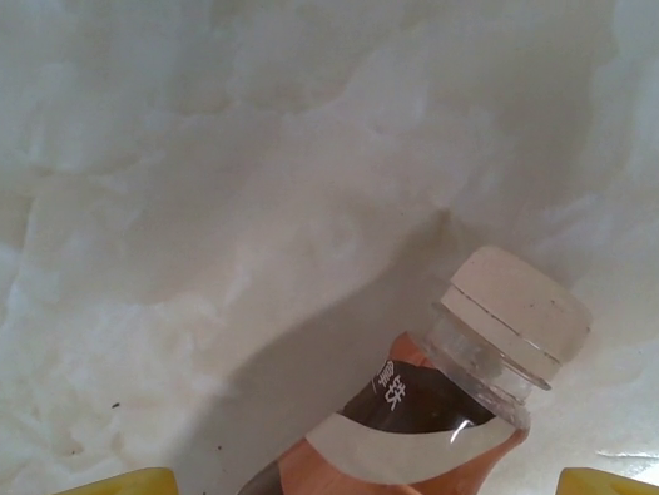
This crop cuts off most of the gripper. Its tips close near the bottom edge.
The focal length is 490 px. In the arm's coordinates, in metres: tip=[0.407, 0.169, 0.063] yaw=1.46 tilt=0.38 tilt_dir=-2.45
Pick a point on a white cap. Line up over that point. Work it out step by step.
White cap: at (516, 311)
Where the gripper would land: (382, 463)
Gap right in the image ~ 0.026 m
Gap up in the image ~ 0.032 m
Image right, in the arm's axes = (cos(yaw), sin(yaw)) = (cos(1.46), sin(1.46)) = (0.111, 0.994)
Image up, in the arm's axes = (-sin(yaw), cos(yaw)) = (-0.994, 0.111)
Move = gap right * image right + gap up * image up = 0.026 * (0.111, 0.994) + 0.032 * (-0.994, 0.111) = (-0.029, 0.029) m
New position = tip + move = (0.407, 0.169) + (-0.029, 0.029) = (0.378, 0.198) m
Distance to move = sqrt((-0.029)**2 + 0.029**2) = 0.041 m
Lined up already (within 0.02 m)? 0.041 >= 0.02, so no
